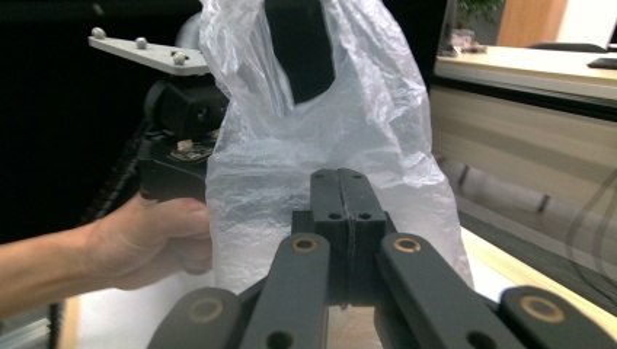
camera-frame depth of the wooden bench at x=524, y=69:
1.288m
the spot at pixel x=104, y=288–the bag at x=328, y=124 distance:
0.216m
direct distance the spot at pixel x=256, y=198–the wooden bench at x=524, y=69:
1.536m
